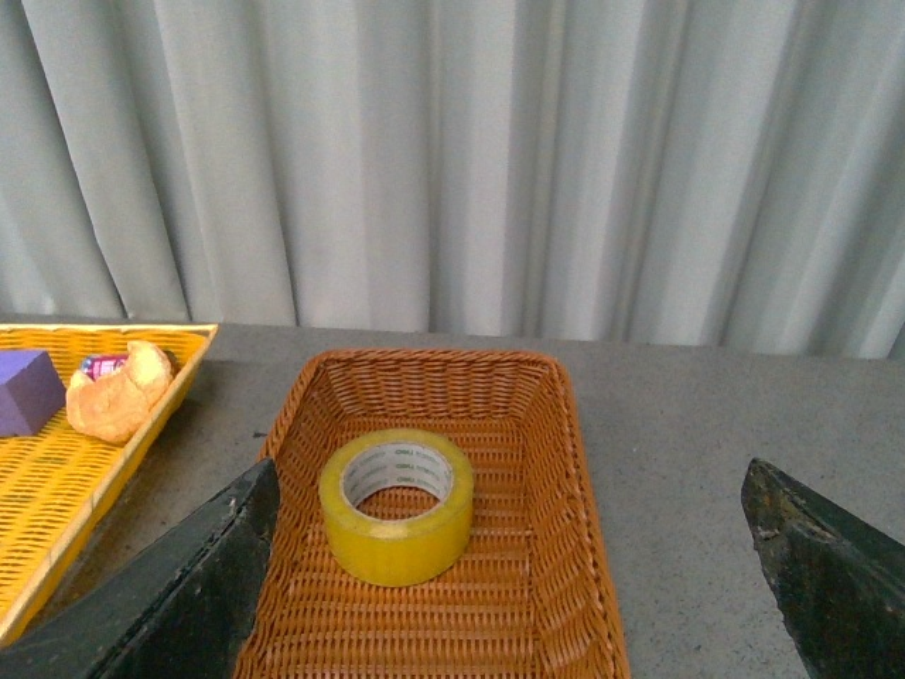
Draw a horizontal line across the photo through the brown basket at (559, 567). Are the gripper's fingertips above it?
yes
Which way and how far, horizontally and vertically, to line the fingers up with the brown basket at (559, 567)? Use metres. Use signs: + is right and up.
(+0.062, -0.246)
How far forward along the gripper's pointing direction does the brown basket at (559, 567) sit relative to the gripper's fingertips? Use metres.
0.174
